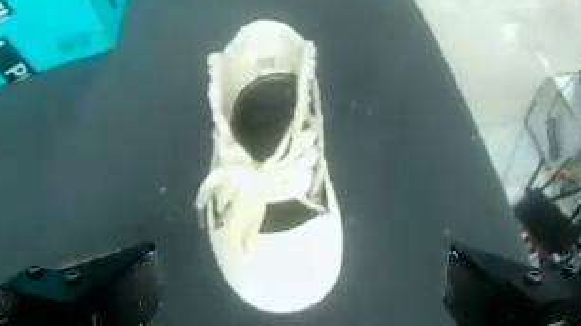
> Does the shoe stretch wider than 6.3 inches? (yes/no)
No
